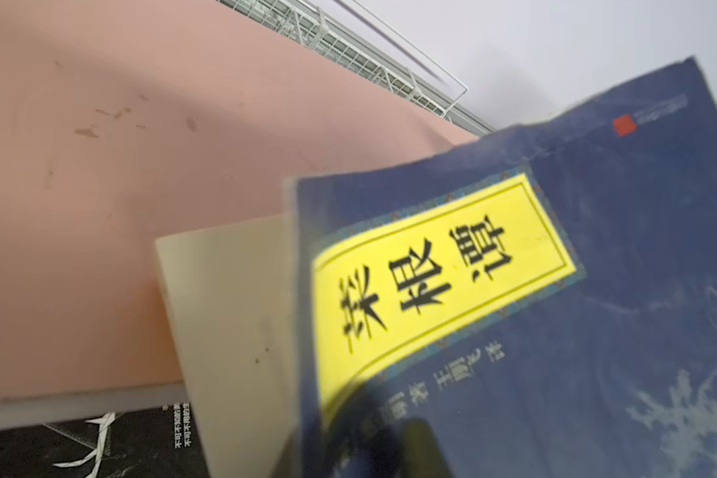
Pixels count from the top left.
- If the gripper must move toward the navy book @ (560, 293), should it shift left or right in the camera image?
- right
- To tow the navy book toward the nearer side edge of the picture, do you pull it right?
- yes
